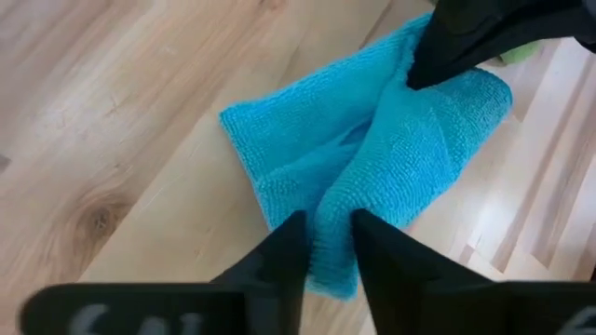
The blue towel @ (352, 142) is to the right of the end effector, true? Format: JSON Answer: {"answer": true}
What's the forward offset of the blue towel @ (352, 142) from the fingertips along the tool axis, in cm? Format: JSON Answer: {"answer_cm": 4.3}
